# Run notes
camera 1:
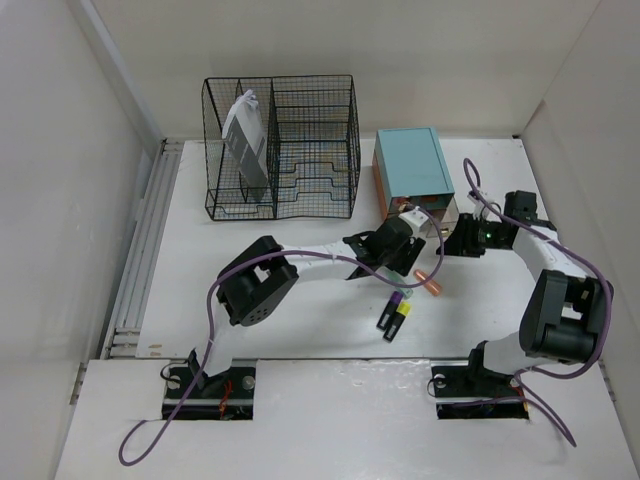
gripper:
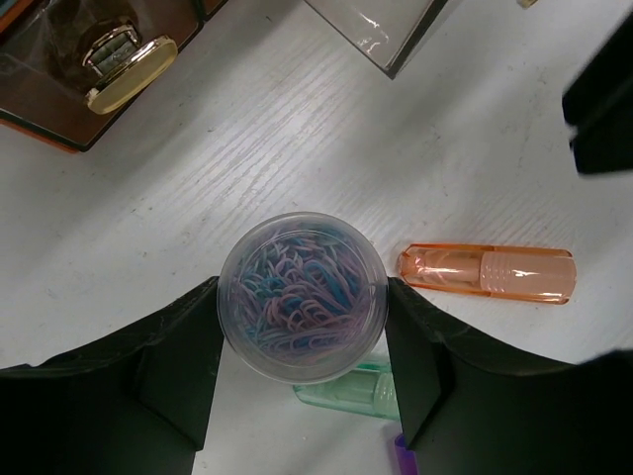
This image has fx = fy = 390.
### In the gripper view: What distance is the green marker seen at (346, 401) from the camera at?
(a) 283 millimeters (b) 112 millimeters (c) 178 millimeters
(c)

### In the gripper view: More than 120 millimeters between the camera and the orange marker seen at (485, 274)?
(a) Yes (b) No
(a)

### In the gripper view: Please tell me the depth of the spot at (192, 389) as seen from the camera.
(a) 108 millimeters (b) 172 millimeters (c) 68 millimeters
(a)

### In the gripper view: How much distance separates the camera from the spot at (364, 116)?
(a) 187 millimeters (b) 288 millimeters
(a)

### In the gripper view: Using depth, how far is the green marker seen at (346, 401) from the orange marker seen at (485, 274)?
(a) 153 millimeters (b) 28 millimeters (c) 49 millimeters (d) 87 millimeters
(d)

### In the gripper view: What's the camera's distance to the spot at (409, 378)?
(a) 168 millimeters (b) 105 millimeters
(b)

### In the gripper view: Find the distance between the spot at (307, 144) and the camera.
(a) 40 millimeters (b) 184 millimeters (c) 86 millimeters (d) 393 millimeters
(b)

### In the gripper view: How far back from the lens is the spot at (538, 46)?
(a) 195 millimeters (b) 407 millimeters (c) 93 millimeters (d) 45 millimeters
(a)

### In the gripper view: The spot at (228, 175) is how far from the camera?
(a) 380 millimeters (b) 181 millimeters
(b)

